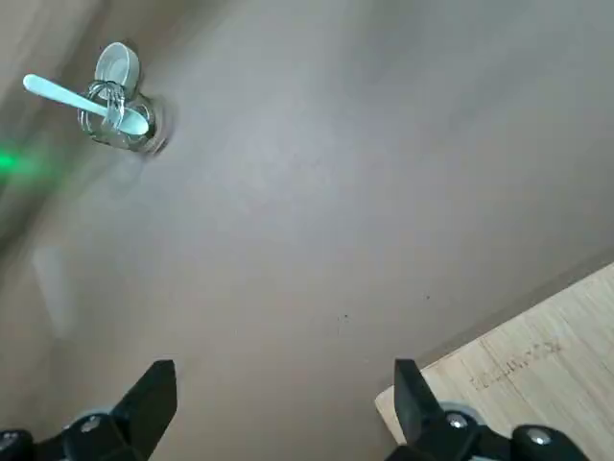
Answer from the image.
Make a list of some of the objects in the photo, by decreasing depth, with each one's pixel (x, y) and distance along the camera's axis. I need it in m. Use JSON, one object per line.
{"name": "white jar lid", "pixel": [118, 63], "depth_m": 0.556}
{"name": "light blue spoon", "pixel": [132, 123], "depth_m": 0.501}
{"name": "clear glass jar", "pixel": [111, 95], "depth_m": 0.483}
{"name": "light wooden board", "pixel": [552, 364], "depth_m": 0.257}

